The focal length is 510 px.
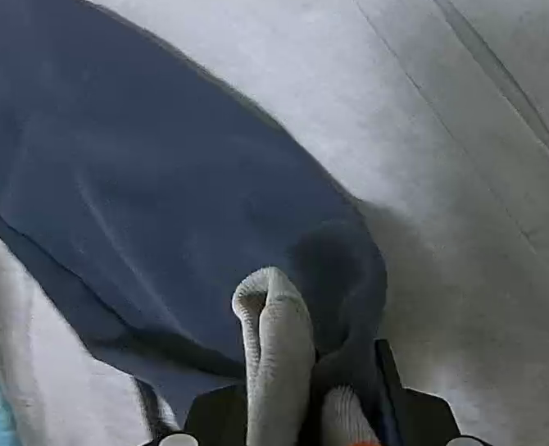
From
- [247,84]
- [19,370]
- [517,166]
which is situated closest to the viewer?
[517,166]

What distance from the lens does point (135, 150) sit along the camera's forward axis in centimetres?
20.7

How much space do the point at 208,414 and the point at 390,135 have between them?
10.4 centimetres

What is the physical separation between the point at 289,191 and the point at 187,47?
0.271 feet

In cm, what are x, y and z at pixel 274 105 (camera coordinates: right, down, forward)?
(0.0, -4.2, 18.0)

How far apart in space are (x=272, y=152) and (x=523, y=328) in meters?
0.10

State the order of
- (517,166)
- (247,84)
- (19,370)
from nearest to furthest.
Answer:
(517,166), (247,84), (19,370)

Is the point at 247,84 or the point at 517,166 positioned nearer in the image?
the point at 517,166

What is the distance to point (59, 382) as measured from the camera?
0.30 metres

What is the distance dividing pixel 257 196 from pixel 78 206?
11.3 centimetres

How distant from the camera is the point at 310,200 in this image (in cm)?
16.4

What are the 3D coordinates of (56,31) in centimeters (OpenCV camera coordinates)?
(-11.8, -10.2, 23.8)

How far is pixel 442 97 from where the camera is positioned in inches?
5.66

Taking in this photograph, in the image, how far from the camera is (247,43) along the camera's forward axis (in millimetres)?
184

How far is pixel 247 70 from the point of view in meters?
0.18

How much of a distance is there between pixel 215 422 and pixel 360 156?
10.2 cm

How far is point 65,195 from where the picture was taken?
0.25 meters

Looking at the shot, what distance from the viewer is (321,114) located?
0.17 meters

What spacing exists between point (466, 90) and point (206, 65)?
0.10 meters

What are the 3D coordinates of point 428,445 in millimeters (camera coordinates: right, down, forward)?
(26, 38, 78)

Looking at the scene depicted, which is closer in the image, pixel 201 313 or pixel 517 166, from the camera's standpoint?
pixel 517 166

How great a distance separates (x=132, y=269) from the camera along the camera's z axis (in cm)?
20.8

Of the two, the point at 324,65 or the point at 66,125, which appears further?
the point at 66,125
